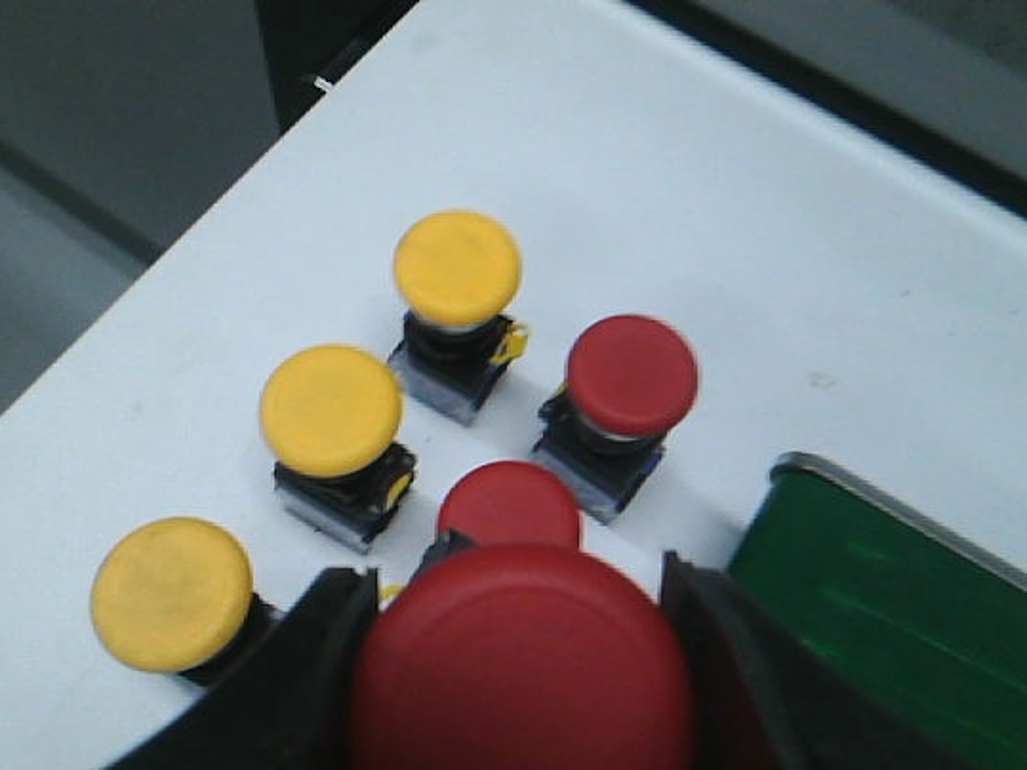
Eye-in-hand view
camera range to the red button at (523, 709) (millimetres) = 98
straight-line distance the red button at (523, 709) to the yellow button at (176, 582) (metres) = 0.157
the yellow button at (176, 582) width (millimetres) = 38
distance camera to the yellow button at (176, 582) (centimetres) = 23.1
